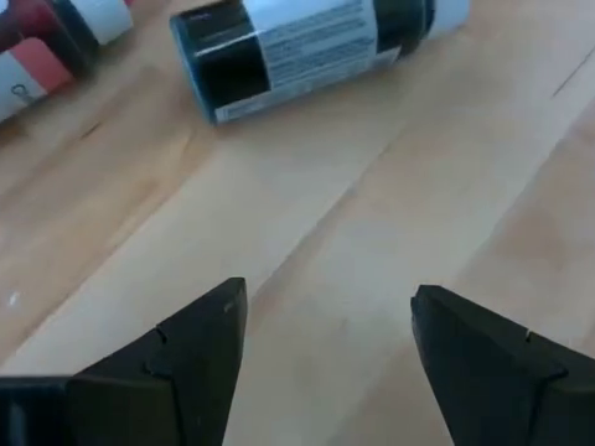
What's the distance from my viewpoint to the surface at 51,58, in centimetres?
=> 12.4 centimetres.
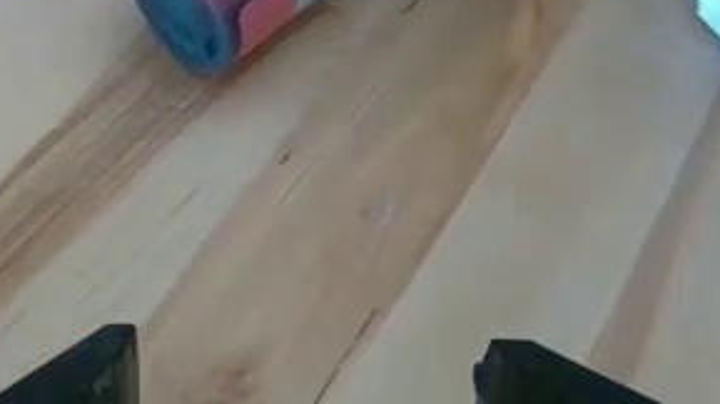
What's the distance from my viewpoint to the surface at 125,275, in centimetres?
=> 17.0 centimetres.
